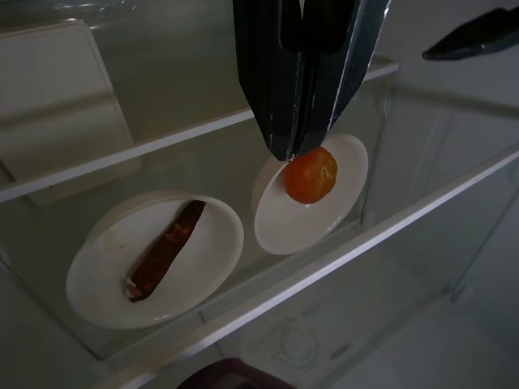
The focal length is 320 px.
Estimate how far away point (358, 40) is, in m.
0.065
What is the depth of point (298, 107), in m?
0.077
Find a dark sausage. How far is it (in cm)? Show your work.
Pixel: (164, 247)
Edges: (130, 298), (204, 202)
Apparent size = √((204 − 130)² + (298 − 202)²) = 121 px
True size ≈ 12.1 cm
Distance = focal length × true size / apparent size = 320 × 12.1 / 121 = 32.0 cm
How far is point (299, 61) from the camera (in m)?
0.067
